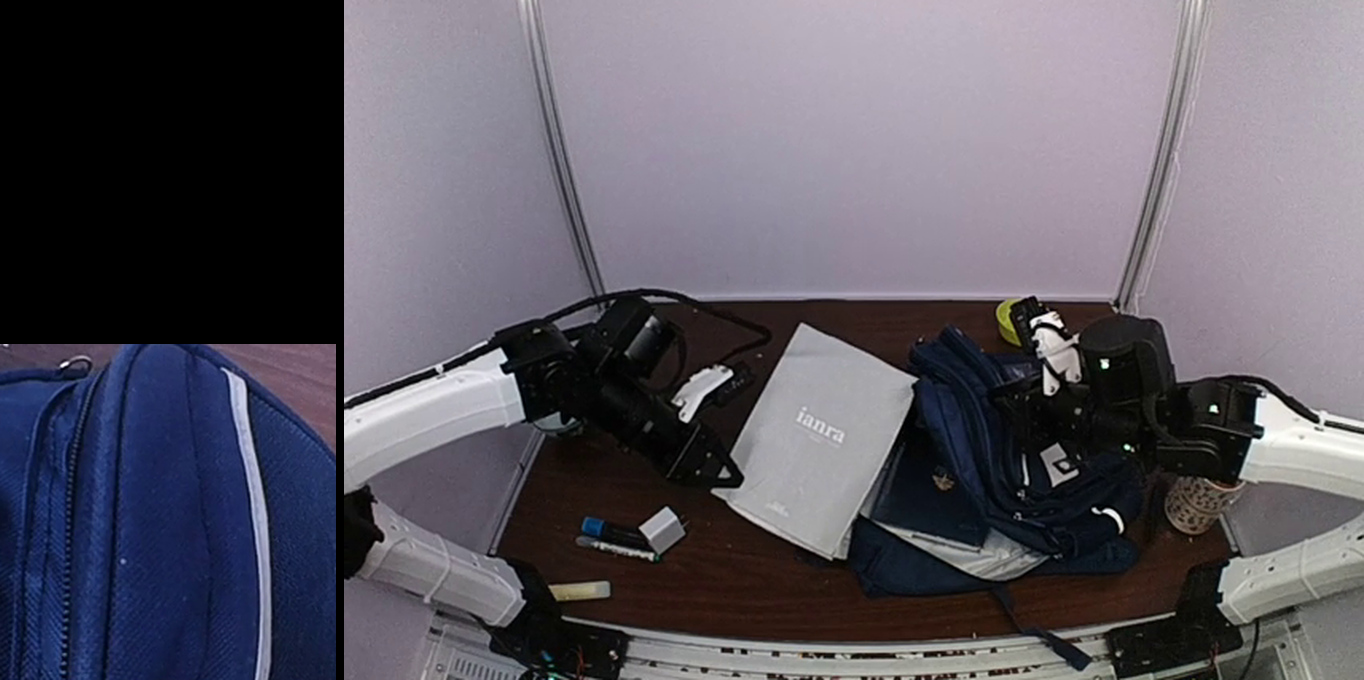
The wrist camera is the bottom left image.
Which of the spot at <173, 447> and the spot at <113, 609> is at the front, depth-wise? The spot at <113, 609>
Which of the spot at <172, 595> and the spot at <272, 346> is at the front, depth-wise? The spot at <172, 595>
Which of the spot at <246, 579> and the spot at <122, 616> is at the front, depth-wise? The spot at <122, 616>
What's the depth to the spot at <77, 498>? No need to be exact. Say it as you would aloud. Eleven centimetres
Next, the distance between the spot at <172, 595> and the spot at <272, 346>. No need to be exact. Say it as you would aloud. Forty-seven centimetres
